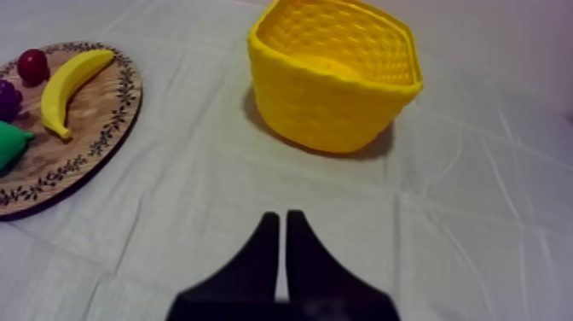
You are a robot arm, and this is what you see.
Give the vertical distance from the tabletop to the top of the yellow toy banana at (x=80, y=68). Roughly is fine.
around 35 mm
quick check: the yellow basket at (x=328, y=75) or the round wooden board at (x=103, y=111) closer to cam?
the yellow basket
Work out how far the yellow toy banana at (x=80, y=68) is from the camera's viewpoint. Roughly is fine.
around 336 mm
